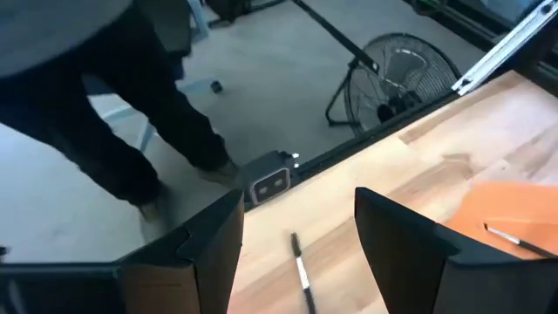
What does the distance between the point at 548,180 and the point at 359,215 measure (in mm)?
371

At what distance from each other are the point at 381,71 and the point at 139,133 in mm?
1162

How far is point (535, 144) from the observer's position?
1.177 feet

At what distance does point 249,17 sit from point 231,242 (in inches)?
85.70

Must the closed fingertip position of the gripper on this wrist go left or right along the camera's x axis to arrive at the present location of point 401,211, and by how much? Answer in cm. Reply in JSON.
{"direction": "right", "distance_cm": 2.6}

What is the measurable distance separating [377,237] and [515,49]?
17.89 inches

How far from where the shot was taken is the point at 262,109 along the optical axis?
1525mm

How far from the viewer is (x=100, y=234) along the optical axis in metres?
1.18

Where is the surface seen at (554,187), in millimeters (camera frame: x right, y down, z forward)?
(251, 30, 254)

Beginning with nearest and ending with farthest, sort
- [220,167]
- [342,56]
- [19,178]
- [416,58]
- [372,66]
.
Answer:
[416,58]
[372,66]
[220,167]
[19,178]
[342,56]

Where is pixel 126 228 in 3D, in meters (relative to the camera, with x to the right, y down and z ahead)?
(-0.634, 0.310, 1.187)

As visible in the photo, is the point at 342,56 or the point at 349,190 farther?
the point at 342,56

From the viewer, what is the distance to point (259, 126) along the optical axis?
1.46 m

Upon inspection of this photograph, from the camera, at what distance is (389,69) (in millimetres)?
1026

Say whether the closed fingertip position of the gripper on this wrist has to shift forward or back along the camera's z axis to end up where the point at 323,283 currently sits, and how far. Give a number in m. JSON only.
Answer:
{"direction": "forward", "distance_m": 0.168}

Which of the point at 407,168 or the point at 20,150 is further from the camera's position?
the point at 20,150

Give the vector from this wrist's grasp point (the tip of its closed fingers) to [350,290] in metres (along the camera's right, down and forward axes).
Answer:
(0.060, 0.113, 0.164)

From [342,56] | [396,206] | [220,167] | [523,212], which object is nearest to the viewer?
[396,206]

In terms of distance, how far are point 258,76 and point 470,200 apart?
5.011ft

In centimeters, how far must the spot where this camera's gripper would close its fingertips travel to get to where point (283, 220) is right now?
21.0

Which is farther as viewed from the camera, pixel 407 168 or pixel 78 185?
pixel 78 185

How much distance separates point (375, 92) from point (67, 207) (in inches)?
55.92

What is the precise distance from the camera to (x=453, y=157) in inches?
13.86

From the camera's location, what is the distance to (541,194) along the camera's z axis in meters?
0.26

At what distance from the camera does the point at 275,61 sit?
1.74 m

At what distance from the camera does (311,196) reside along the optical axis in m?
0.33

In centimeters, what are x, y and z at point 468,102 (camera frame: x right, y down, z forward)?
(27.3, -7.5, 40.1)
